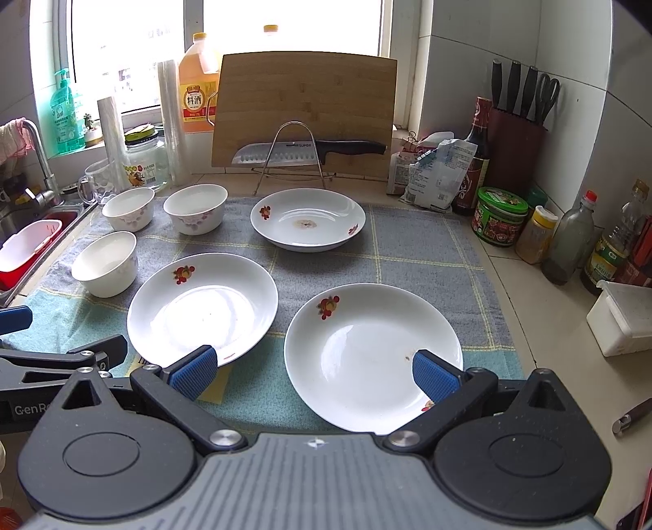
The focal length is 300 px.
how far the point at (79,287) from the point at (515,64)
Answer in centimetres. 89.1 cm.
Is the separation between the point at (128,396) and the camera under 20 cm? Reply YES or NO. YES.
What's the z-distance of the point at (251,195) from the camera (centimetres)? 58.7 cm.
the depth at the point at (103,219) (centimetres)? 52.6 cm.
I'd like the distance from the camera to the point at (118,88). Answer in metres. 0.647 m.
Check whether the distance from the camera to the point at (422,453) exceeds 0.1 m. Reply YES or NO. NO.
